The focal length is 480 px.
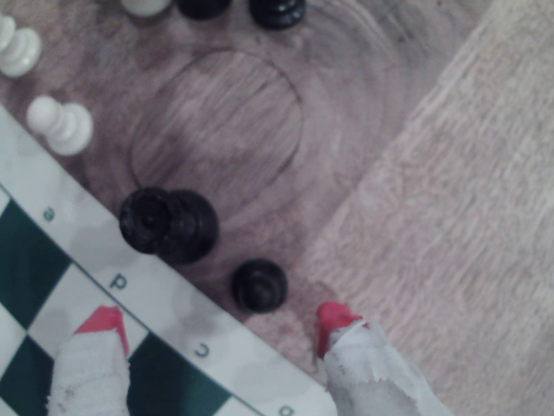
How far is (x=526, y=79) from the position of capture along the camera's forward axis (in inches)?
6.64

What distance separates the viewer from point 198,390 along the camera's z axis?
0.512ft

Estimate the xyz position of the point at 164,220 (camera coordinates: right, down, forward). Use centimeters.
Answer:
(-2.6, 0.3, 10.9)

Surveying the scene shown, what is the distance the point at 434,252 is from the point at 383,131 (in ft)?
0.15

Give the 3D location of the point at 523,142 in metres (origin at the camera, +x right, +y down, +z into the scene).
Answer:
(0.100, -0.027, 0.167)

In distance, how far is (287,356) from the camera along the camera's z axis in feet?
0.52

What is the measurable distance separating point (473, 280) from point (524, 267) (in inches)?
0.99

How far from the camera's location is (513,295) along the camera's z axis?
0.534 ft

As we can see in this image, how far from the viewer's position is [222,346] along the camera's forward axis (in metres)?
0.16

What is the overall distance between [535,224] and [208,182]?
128 millimetres

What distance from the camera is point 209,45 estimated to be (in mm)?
164

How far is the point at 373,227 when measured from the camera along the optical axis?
162mm

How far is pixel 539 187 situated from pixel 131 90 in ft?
0.54

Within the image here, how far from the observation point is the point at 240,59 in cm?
16.5

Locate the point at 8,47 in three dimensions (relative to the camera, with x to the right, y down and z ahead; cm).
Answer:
(-10.4, -6.3, 14.6)

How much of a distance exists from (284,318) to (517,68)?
0.460 ft

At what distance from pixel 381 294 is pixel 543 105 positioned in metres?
0.11

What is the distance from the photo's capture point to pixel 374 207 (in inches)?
6.41
